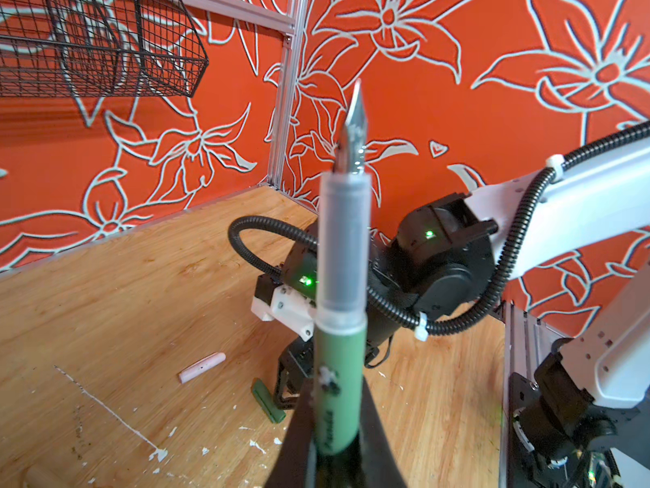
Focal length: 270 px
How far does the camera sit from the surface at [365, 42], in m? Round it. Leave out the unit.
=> 0.62
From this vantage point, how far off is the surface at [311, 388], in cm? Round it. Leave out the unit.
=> 9
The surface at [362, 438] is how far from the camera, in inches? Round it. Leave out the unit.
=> 3
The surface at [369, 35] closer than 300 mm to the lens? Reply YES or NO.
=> NO
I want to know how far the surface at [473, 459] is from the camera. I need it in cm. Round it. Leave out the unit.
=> 37
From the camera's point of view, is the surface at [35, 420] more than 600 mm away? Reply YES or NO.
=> NO
